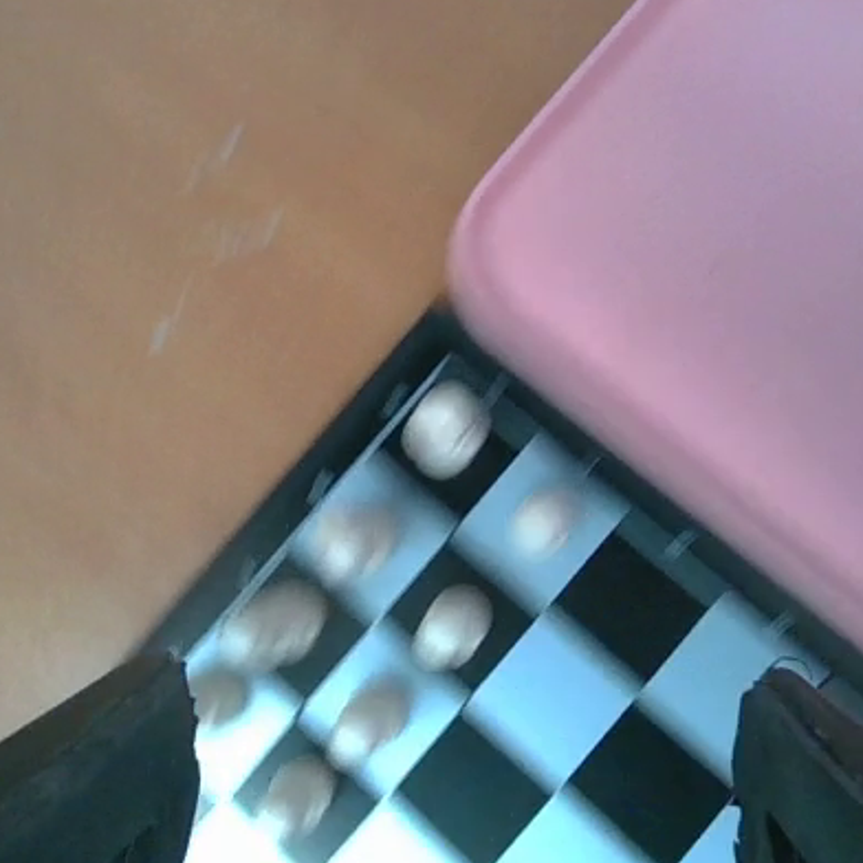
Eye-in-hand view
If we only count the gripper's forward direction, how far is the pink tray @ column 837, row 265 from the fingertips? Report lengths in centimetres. About 16.9 centimetres.
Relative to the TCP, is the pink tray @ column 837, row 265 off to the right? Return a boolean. True
